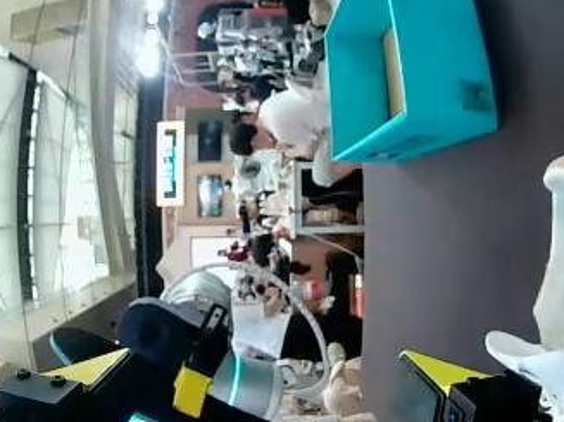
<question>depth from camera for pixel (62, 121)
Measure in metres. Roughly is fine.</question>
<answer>About 5.46 metres from the camera.</answer>
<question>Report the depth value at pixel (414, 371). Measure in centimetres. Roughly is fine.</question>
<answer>Depth: 9 centimetres.</answer>
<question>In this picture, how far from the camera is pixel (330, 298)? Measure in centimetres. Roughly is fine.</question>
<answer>It's 259 centimetres away.</answer>
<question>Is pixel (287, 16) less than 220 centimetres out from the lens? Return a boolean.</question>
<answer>false</answer>
